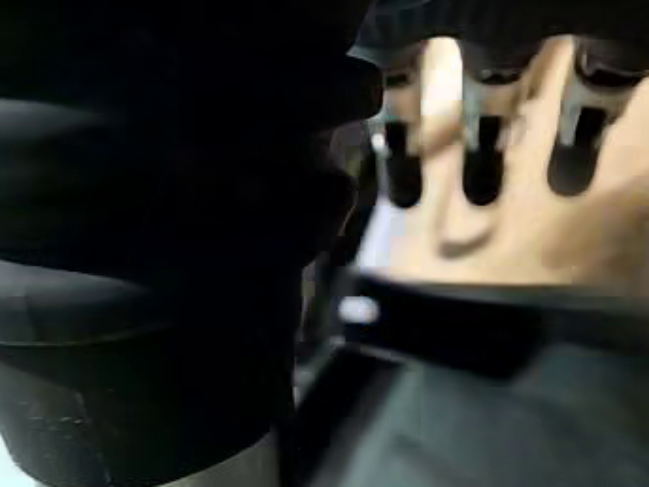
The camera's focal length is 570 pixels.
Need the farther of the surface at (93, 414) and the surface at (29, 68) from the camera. The surface at (93, 414).
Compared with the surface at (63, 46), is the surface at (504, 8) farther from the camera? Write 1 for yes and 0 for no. 1
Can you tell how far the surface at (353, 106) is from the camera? 6.6 centimeters.
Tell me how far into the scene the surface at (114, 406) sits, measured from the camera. 7.1 centimeters.
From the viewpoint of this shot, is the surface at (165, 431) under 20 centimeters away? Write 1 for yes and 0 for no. 1
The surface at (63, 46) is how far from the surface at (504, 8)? 5.4 centimeters.
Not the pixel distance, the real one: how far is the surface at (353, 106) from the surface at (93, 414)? 4.7 centimeters.
